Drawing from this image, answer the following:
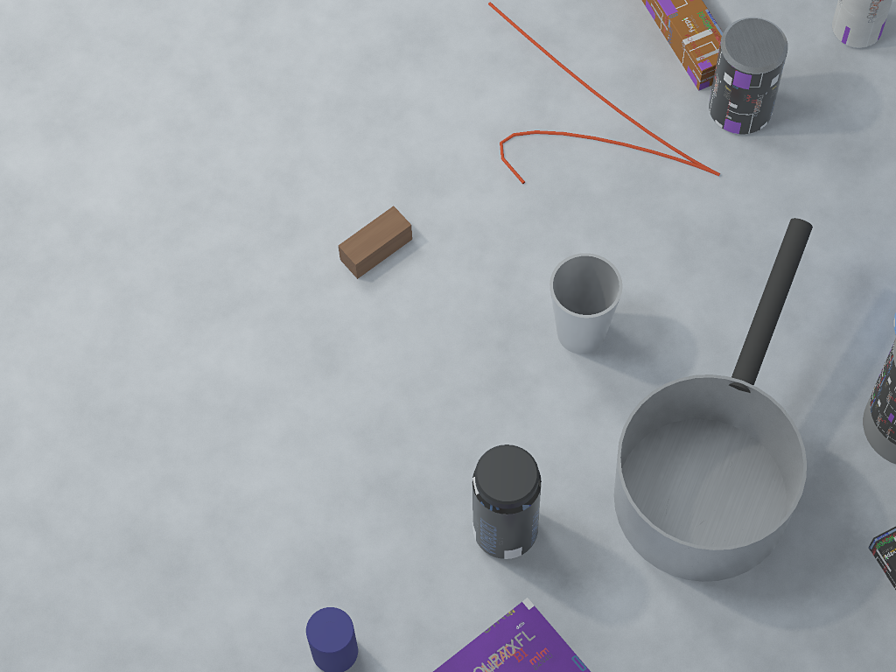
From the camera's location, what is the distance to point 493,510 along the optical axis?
1.713m

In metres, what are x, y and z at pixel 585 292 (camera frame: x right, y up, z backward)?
(0.134, 0.042, -1.901)

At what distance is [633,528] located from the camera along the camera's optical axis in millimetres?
1786

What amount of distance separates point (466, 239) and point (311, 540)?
1.152 ft

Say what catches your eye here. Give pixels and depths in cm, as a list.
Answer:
- block [375, 241]: 193.8 cm
- cup [584, 295]: 190.5 cm

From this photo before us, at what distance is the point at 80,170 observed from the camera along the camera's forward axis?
2015 millimetres

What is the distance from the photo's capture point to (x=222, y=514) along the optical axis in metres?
1.849

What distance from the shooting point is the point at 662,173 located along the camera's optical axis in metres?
2.001

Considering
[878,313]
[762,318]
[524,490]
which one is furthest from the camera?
[878,313]

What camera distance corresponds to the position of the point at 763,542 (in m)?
1.744

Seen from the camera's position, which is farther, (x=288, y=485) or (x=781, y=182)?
(x=781, y=182)

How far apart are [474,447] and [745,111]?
1.451 ft

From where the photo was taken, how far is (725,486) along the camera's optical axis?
1848 millimetres

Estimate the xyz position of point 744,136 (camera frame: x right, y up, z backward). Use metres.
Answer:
(0.305, 0.206, -2.018)

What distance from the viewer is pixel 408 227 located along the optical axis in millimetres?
1946

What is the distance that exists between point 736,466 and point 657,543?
142mm

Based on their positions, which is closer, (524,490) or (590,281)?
(524,490)

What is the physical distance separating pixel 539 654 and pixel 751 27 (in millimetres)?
649
